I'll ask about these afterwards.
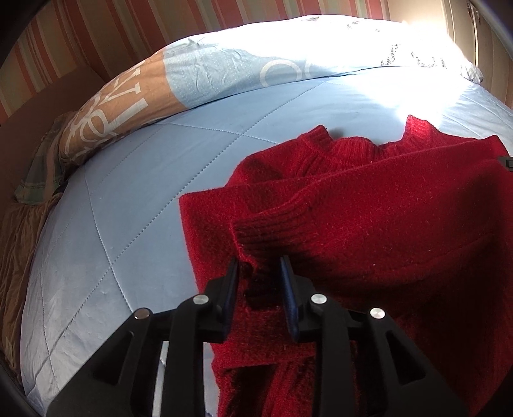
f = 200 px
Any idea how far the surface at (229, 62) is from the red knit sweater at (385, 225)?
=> 416 millimeters
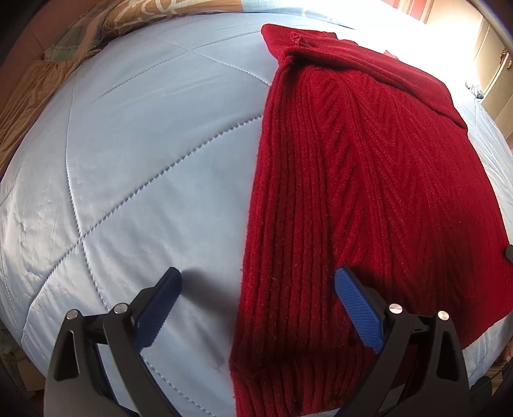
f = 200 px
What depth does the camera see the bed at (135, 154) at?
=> 150 millimeters
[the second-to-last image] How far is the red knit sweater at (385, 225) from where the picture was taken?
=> 109 millimeters
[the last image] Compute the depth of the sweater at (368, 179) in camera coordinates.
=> 132 millimeters
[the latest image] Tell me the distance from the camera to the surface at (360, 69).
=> 202 millimeters
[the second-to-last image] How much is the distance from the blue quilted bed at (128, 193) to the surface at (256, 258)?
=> 255 millimeters
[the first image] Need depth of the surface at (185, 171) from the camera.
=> 249 millimeters
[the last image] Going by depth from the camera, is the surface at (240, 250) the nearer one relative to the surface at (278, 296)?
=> no
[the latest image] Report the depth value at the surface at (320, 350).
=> 90 millimeters
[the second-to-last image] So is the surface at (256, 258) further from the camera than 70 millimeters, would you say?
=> yes
